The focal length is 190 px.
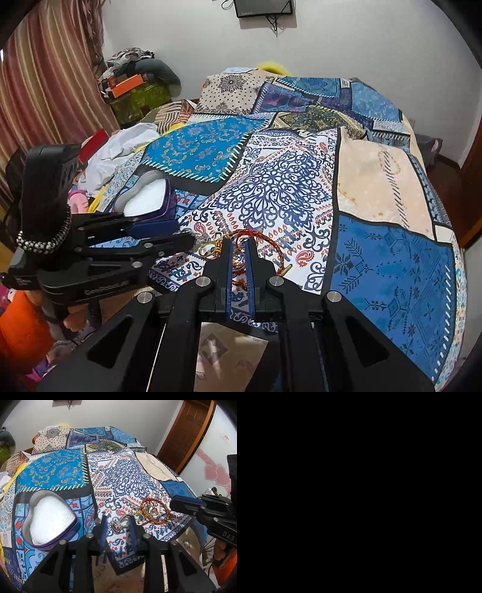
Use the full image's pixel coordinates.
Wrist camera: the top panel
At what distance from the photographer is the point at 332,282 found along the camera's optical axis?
12.8 cm

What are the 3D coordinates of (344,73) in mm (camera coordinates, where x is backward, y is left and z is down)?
(-953, -803, -921)

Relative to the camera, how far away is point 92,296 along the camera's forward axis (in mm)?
79

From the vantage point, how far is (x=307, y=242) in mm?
159

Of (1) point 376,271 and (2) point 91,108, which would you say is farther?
(2) point 91,108

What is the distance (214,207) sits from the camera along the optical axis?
20.1 centimetres

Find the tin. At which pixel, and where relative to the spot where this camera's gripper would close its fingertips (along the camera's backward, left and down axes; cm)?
(150, 196), offset (-13.6, 13.0, -4.2)

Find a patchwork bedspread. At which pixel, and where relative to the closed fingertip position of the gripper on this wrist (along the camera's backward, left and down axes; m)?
(223, 350), offset (0.035, 0.009, 0.064)

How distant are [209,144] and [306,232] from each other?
0.845 ft

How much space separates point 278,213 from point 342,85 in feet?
2.375

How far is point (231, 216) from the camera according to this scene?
0.631 ft

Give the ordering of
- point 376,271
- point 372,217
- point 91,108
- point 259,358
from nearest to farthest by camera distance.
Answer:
point 259,358
point 376,271
point 372,217
point 91,108

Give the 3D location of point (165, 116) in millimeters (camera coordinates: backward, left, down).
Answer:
(-1019, 433, -518)

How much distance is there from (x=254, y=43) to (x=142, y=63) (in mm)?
946

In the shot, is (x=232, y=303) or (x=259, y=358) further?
(x=232, y=303)

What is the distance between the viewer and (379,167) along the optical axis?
0.750 feet

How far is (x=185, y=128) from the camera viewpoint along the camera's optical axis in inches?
15.70

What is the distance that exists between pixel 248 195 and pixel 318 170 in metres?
0.096

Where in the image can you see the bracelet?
[262,241]

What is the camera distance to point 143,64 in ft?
3.721
